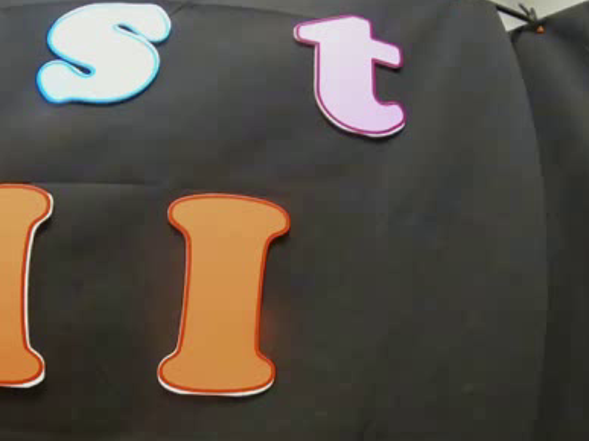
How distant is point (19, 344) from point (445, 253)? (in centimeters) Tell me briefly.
Approximately 64.7 centimeters.
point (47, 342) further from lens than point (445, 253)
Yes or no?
No.
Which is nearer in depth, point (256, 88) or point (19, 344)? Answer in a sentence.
The nearer one is point (19, 344).
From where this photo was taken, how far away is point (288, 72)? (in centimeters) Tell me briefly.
75.6 centimeters or so.
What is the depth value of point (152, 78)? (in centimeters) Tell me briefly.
69.4 centimeters.
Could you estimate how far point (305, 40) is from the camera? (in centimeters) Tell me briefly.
Looks like 78.0 centimeters.
